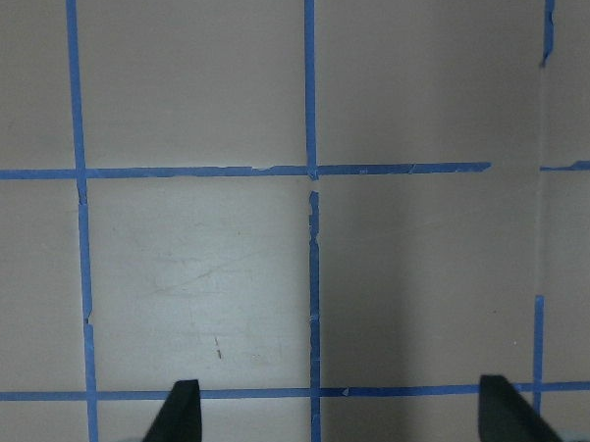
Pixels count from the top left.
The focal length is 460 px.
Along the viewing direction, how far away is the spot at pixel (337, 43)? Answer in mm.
461
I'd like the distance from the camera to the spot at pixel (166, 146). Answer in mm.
470
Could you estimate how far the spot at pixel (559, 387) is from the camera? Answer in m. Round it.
0.49
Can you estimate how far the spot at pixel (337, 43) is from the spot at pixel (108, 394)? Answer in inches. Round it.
17
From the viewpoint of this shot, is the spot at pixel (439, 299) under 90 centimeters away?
yes
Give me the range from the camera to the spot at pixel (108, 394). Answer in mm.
491
